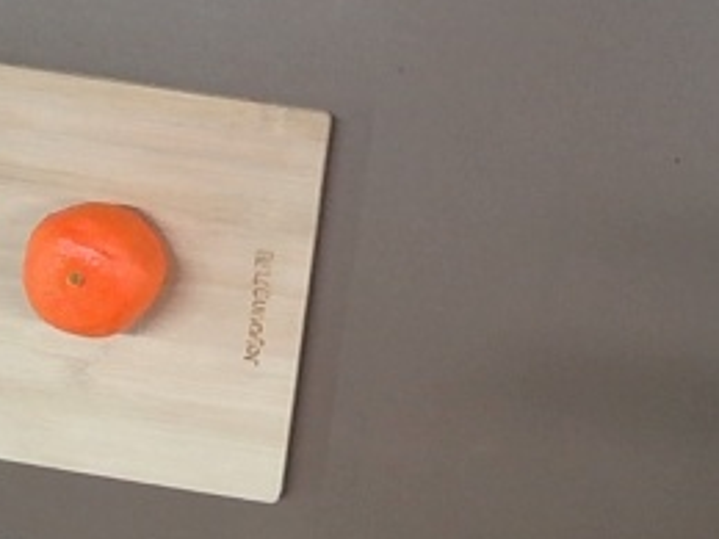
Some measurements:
Quick one: is the small bright orange under 36 millimetres wide?
No
Tell me the distance from the viewpoint to the small bright orange.
The camera is 574 millimetres from the small bright orange.
How far back from the lens is the wooden board?
I'd estimate 644 millimetres.
